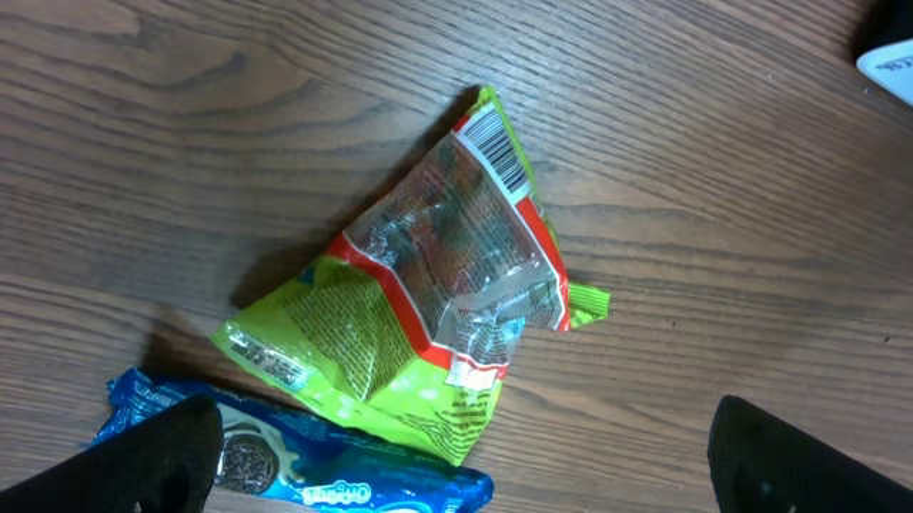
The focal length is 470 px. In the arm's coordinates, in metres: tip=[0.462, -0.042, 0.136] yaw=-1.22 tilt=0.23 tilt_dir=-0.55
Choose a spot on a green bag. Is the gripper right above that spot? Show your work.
Green bag: at (427, 298)
Where the gripper would land: (410, 259)
Error right in the picture ≈ 0.006 m
Error up in the picture ≈ -0.015 m
Picture right, in the arm's axes = (cos(yaw), sin(yaw)) = (cos(-1.22), sin(-1.22)) = (0.344, -0.939)
Picture up, in the arm's axes = (-sin(yaw), cos(yaw)) = (0.939, 0.344)
Move = error right × picture right + error up × picture up = 0.006 × (0.344, -0.939) + (-0.015) × (0.939, 0.344) = (-0.012, -0.011) m
New position = tip + move = (0.462, -0.042) + (-0.012, -0.011) = (0.450, -0.053) m
Distance to move = √((-0.012)² + (-0.011)²) = 0.016 m
Lined up (within 0.02 m)? 0.016 < 0.02, so yes
